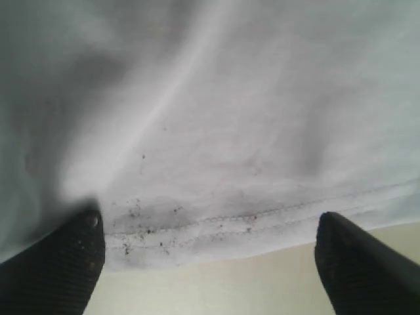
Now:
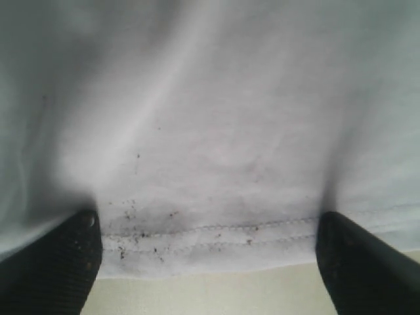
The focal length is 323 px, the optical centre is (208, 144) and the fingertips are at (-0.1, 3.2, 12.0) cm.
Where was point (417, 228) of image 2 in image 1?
[390, 206]
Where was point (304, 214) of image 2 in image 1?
[296, 201]
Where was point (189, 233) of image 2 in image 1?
[192, 226]
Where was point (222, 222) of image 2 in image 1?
[223, 214]
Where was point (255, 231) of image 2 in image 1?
[254, 220]
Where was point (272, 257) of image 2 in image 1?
[269, 242]
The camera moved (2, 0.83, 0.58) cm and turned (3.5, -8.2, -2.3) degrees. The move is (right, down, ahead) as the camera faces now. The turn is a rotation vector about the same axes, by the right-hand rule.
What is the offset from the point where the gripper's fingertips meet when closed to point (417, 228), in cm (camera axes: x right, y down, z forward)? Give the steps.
Same point in image 1: (390, 206)
Lens distortion: small
Without the rotation = (390, 206) rotated by (-3.5, 8.2, 2.3) degrees = (457, 243)
Disparity in x = 457 - 417 = 40 px
Pixels from centre = 457 - 208 = 249 px
Depth = (focal length * move right - pixels from centre * move ahead) / disparity = (323 * 2 - 249 * 0.58) / 40 = (646 - 144.42) / 40 = 501.58 / 40 = 12.5 cm
Right of the camera: about 7.9 cm
Down from the camera: about 3.2 cm
From the fingertips = (right, down, depth) - fingertips = (7.9, 3.2, 12.5) - (-0.1, 3.2, 12.0) = (8.0, 0.0, 0.5) cm
Between the fingers? no
